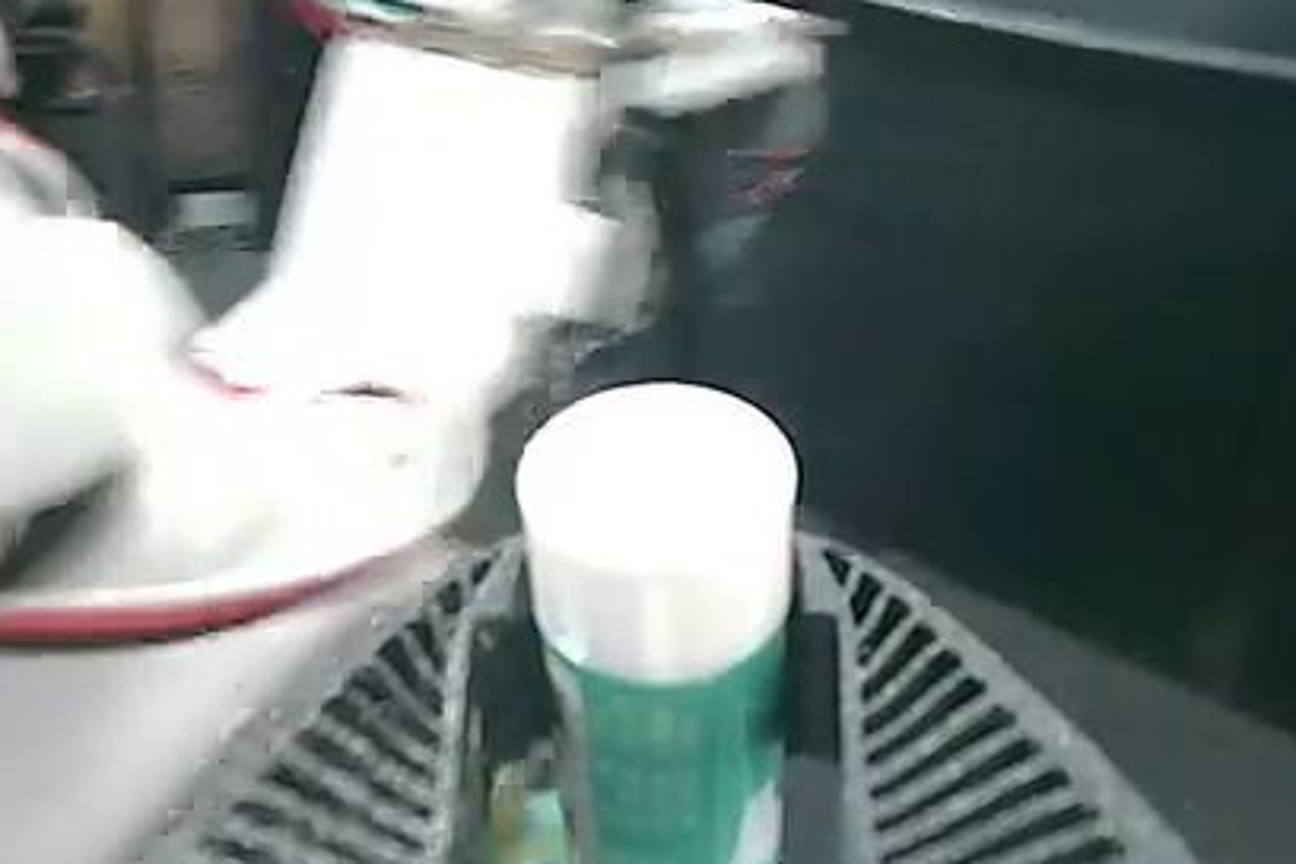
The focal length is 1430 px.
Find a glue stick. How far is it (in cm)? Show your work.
Location: (659, 770)
Opposite edges: (560, 748), (783, 748)
Span in the image = 783 − 560 = 223 px
Actual span ≈ 2.0 cm
Depth = focal length × actual span / span in the image = 1430 × 2.0 / 223 = 12.8 cm
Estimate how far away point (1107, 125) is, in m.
0.68
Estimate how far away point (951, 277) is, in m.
0.75
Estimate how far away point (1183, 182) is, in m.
0.67
